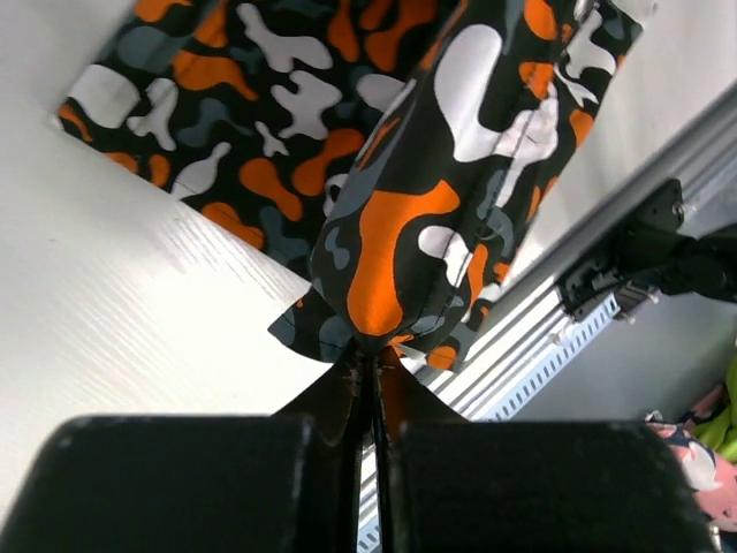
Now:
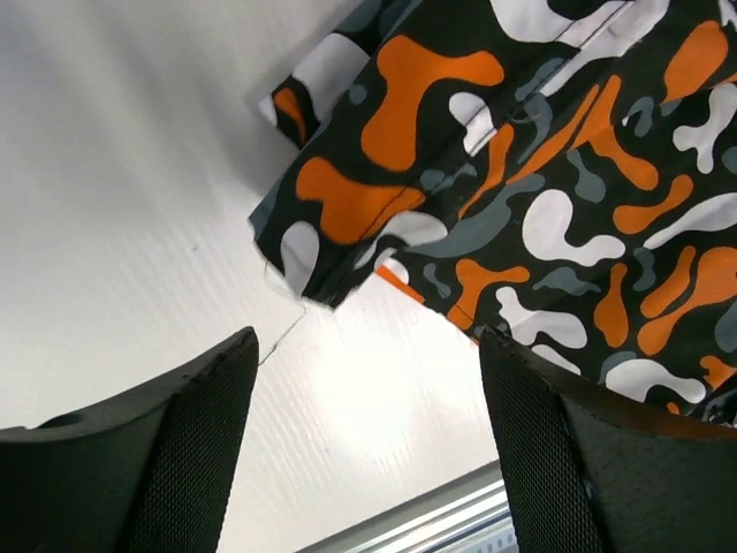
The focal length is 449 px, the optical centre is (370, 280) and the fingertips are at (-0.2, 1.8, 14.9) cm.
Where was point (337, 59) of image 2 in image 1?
[110, 86]
